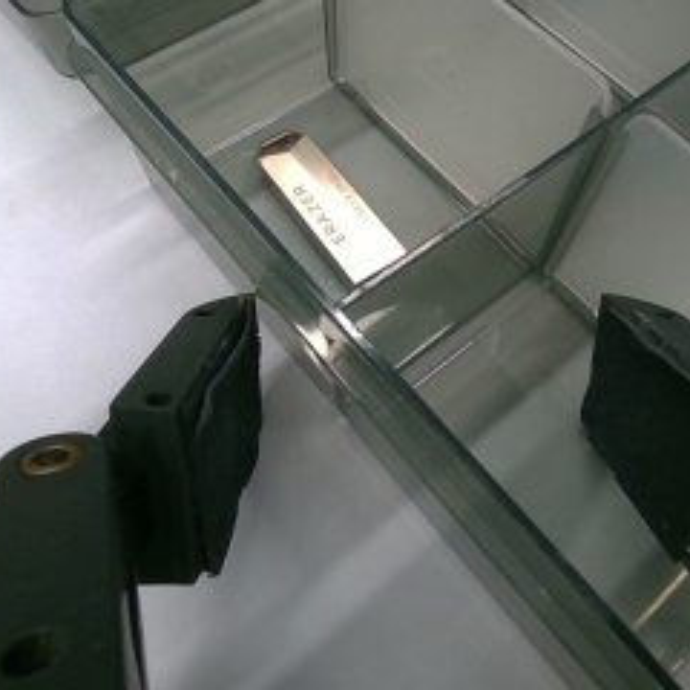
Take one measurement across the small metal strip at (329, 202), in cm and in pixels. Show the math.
Physical span: about 1.2 cm
Opposite edges: (305, 223), (351, 184)
Span in the image = sqrt((351 - 305)^2 + (223 - 184)^2) = 60 px
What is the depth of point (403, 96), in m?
0.122
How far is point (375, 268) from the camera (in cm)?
11.3
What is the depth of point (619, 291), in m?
0.104
